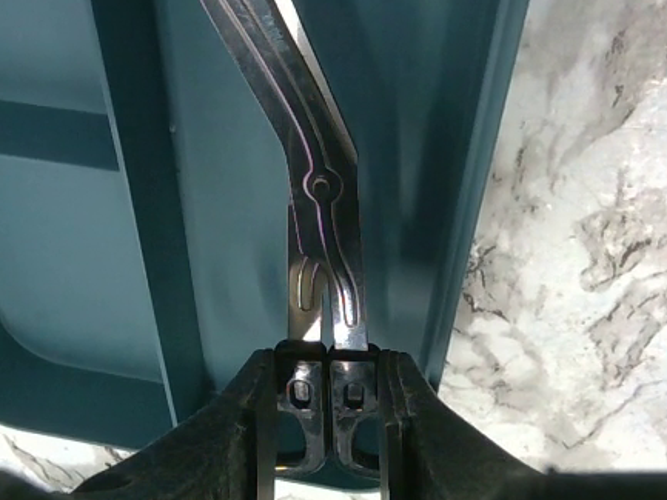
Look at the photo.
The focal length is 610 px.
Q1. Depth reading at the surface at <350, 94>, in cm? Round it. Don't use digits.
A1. fourteen centimetres

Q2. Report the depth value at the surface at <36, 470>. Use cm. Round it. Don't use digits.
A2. twenty-eight centimetres

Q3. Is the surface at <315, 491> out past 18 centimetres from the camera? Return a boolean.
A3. true

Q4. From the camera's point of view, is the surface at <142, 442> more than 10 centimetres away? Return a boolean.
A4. true

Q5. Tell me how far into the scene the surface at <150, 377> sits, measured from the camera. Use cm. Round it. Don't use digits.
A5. twenty-two centimetres

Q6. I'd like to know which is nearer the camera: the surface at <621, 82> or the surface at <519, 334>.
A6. the surface at <621, 82>

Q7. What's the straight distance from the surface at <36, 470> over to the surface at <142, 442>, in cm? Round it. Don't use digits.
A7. twelve centimetres

